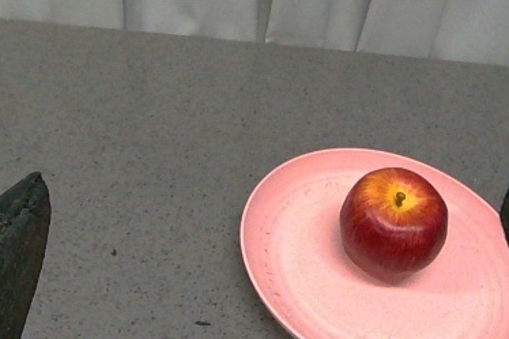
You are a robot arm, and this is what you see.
Which sideways direction, right or left, would bring the gripper nearer to the apple as the camera sees it? Format: JSON
Answer: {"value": "right"}
To tow the apple further from the centre of the photo, which side of it should the rope be tied to, right or left? Format: JSON
Answer: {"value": "right"}
